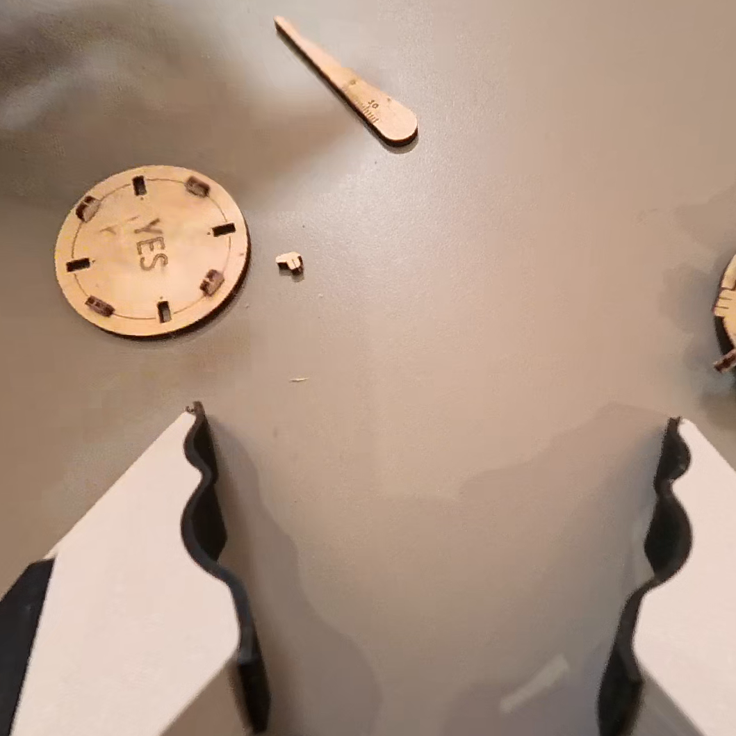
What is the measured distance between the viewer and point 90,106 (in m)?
0.197

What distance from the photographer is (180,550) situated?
0.087 metres

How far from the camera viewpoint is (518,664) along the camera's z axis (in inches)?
4.81

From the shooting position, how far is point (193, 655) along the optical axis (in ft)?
0.225

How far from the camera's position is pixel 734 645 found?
0.061 metres

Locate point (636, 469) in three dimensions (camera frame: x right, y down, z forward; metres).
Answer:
(0.072, 0.028, 0.136)

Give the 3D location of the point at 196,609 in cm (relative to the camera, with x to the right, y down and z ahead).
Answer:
(-2.3, 3.4, 7.6)

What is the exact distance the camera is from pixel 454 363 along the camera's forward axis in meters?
0.153

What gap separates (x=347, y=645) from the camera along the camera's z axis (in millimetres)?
129

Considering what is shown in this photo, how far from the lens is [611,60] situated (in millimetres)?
185

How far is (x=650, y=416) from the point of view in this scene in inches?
5.55
